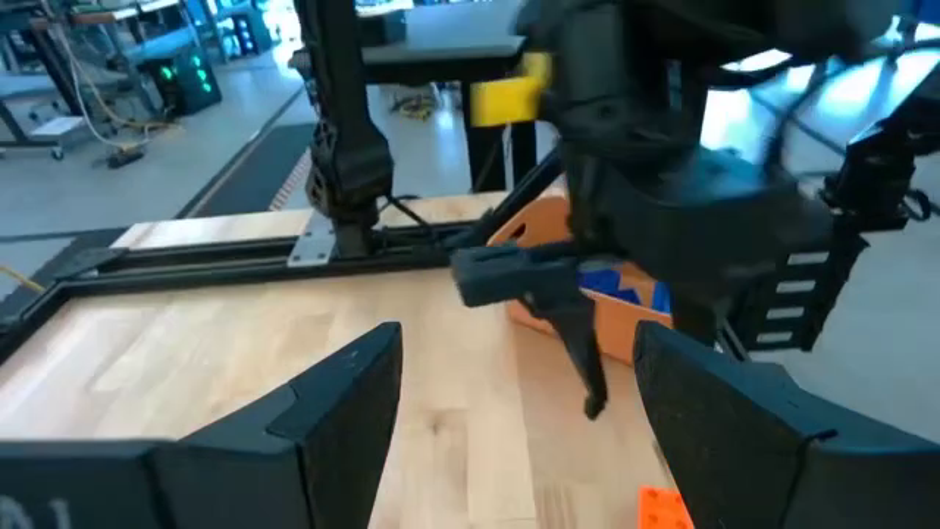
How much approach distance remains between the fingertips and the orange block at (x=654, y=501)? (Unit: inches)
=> 5.4in
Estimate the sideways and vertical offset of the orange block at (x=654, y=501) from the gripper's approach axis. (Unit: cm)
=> Right: 10.4cm / down: 18.7cm
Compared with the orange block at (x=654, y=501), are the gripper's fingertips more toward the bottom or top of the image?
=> Top
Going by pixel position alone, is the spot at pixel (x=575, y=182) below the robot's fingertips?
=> No
